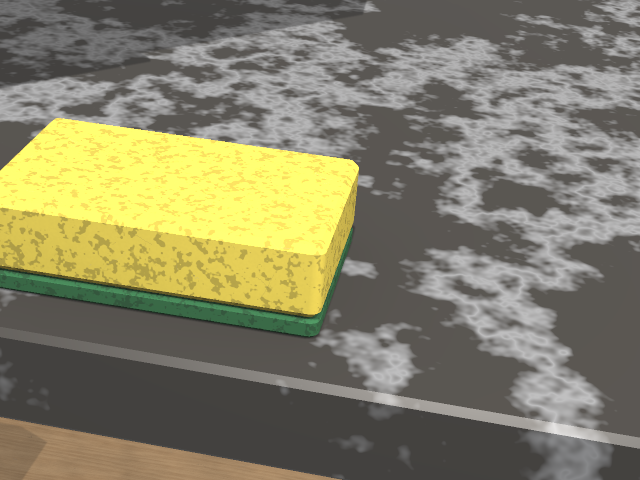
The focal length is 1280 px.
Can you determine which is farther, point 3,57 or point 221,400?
point 3,57

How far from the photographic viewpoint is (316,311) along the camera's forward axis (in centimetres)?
35.3

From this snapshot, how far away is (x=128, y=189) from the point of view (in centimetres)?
36.8

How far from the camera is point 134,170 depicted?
380 mm

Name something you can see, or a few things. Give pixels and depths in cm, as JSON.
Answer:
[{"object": "sponge", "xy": [177, 225], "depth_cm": 35.0}]

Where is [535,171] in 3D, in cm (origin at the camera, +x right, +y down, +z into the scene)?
(8.1, -2.6, 47.8)

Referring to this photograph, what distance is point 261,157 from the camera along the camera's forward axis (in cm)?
39.6

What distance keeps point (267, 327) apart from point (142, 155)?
7.2 centimetres

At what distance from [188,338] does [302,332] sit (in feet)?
0.10

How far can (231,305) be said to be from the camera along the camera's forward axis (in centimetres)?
35.8

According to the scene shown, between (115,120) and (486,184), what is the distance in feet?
0.47

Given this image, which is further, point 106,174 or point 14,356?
point 106,174

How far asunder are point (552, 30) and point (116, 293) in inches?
13.92

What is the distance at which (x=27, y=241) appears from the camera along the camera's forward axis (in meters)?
0.36

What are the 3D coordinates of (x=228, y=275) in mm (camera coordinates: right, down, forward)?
(-25, 10, 352)

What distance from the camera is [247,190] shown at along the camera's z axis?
373mm

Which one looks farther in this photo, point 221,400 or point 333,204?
point 333,204

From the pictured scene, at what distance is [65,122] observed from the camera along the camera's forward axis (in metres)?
0.41
